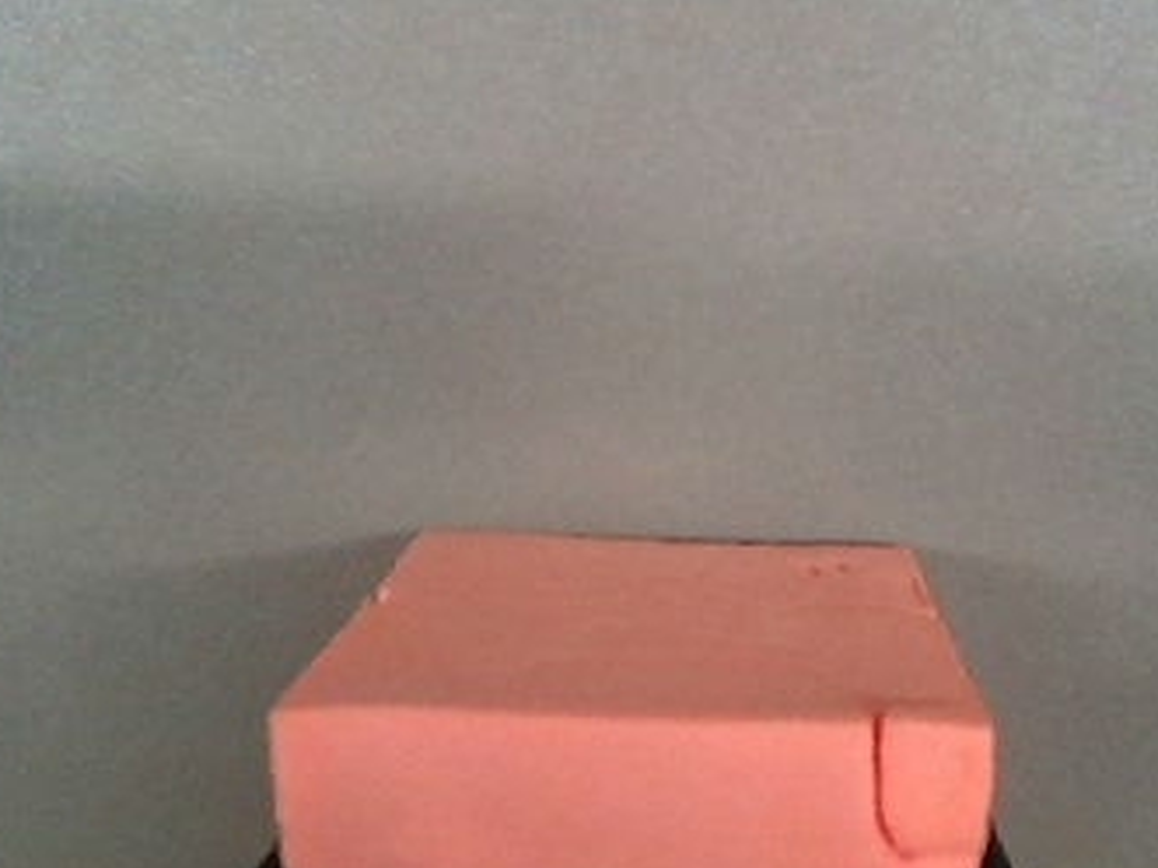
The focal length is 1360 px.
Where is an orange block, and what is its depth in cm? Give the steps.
Location: (634, 806)
Edge pixels: (281, 848), (981, 848)
Size in the image = 981 - 281 = 700 px
True size ≈ 6.0 cm
Depth = focal length * true size / size in the image = 1360 * 6.0 / 700 = 11.7 cm
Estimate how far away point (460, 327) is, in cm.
16.7
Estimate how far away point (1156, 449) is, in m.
0.171
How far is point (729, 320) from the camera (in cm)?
16.8
